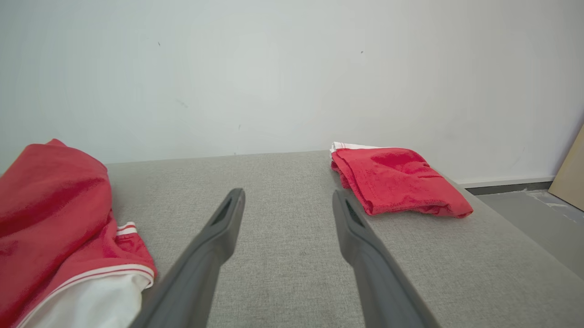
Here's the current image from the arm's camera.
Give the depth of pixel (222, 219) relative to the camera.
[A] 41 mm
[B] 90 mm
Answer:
[B]
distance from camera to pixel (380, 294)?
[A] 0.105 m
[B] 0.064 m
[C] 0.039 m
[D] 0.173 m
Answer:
[B]
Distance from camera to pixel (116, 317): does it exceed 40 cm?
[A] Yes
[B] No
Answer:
[B]
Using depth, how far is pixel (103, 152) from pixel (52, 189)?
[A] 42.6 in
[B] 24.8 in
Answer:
[B]
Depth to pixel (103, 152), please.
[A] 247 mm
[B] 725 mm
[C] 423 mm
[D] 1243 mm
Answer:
[B]
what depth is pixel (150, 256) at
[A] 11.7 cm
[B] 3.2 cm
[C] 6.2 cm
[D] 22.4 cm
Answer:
[D]
